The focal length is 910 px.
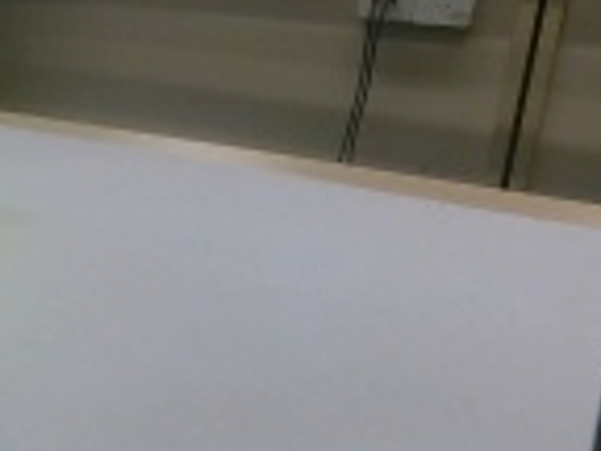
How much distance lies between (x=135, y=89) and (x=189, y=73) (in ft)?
0.39

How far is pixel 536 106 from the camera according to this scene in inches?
60.86

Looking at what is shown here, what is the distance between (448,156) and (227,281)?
4.192 ft

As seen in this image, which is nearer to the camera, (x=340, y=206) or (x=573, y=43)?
(x=340, y=206)

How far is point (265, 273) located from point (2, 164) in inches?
7.37

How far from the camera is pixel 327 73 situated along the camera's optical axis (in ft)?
5.34

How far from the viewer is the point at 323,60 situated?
5.328ft

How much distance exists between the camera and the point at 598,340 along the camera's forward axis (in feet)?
1.12

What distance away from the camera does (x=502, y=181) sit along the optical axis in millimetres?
1588

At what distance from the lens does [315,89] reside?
1.64 meters

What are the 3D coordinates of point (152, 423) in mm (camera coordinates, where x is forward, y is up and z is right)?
(260, -58, -43)

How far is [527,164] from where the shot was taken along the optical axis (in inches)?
62.05

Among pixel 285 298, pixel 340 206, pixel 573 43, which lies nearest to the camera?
pixel 285 298

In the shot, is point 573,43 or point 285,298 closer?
point 285,298

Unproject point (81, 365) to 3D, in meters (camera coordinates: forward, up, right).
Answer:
(0.287, -0.045, -0.070)

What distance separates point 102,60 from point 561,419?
1588mm

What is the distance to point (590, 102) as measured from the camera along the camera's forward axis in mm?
1524

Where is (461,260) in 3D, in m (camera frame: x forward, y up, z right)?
(0.400, -0.016, 0.063)

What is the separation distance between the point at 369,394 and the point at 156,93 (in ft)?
4.99

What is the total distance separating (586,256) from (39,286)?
0.23m

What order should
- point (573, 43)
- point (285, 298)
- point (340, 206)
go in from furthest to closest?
point (573, 43) > point (340, 206) > point (285, 298)

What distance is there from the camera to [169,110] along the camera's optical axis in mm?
1751
